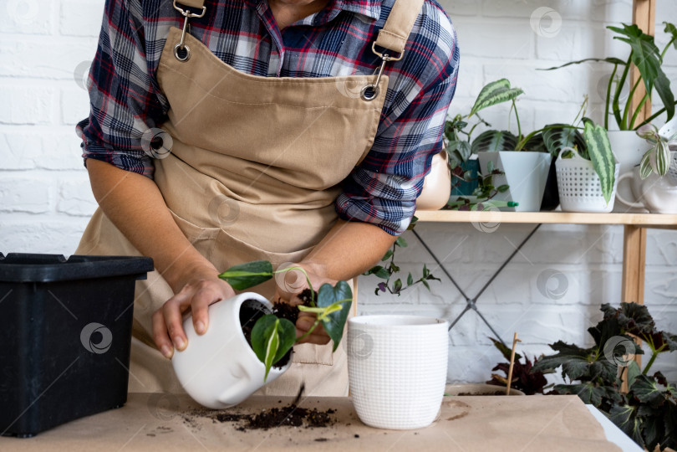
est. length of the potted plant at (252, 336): 18.6 centimetres
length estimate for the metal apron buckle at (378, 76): 6.1 centimetres
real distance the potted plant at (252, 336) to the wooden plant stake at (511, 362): 87.9 centimetres
